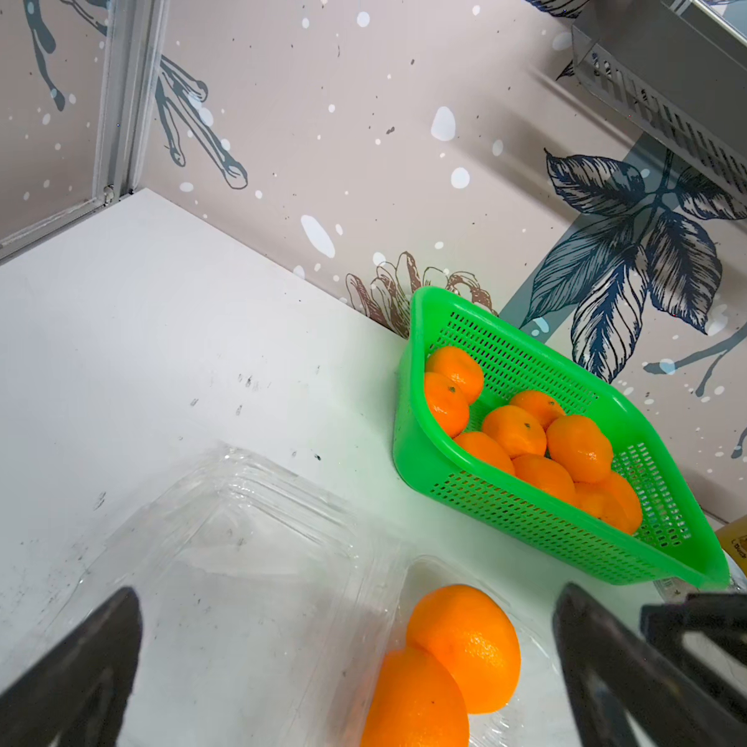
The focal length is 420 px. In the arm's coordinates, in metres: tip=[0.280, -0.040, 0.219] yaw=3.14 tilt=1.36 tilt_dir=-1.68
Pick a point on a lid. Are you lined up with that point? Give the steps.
Lid: at (239, 581)
Spot straight below the gripper: below the picture
Gap right in the picture ≈ 0.028 m
Gap up in the picture ≈ 0.092 m
Picture right, in the arm's axes = (cos(yaw), sin(yaw)) = (cos(3.14), sin(3.14)) = (-1.000, 0.002)
Picture up, in the arm's axes = (-sin(yaw), cos(yaw)) = (-0.002, -1.000)
Move = gap right · picture right + gap up · picture up = 0.028 · (-1.000, 0.002) + 0.092 · (-0.002, -1.000) = (-0.028, -0.092) m
Target = tip + move = (0.280, -0.040) + (-0.028, -0.092) = (0.252, -0.132) m
Length of the move = √((-0.028)² + (-0.092)²) = 0.096 m
Lined up (within 0.02 m)? 0.096 ≥ 0.02, so no
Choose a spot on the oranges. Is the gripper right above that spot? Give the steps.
Oranges: at (466, 646)
Spot straight below the gripper: below the picture
Gap right in the picture ≈ 0.162 m
Gap up in the picture ≈ 0.055 m
Picture right, in the arm's axes = (cos(yaw), sin(yaw)) = (cos(3.14), sin(3.14)) = (-1.000, 0.002)
Picture up, in the arm's axes = (-sin(yaw), cos(yaw)) = (-0.002, -1.000)
Move = gap right · picture right + gap up · picture up = 0.162 · (-1.000, 0.002) + 0.055 · (-0.002, -1.000) = (-0.162, -0.055) m
Target = tip + move = (0.280, -0.040) + (-0.162, -0.055) = (0.118, -0.095) m
Length of the move = √((-0.162)² + (-0.055)²) = 0.171 m
Lined up (within 0.02 m)? 0.171 ≥ 0.02, so no
